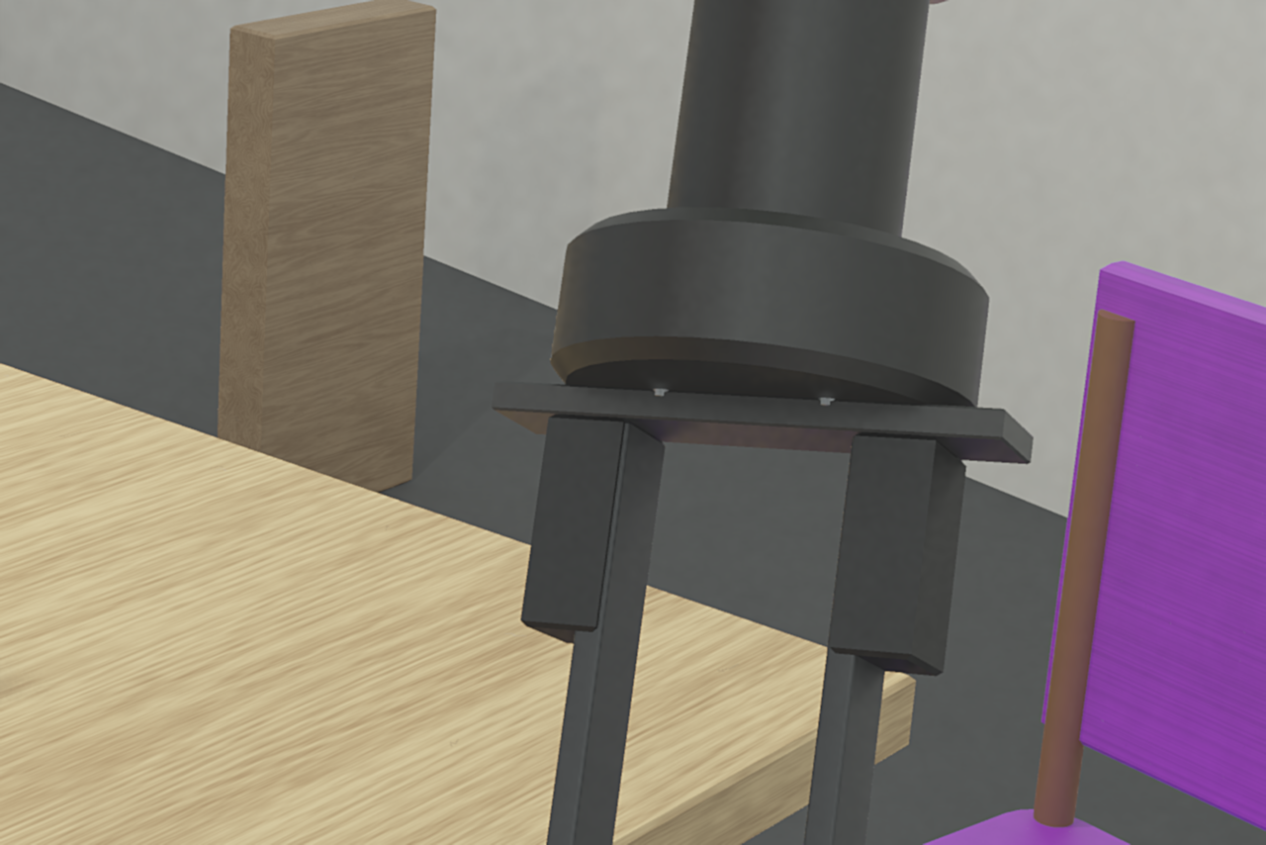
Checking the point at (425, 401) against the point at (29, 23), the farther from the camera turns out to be the point at (29, 23).
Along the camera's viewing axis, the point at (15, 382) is 4.5 ft out.
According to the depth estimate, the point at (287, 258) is 11.8 ft from the camera.
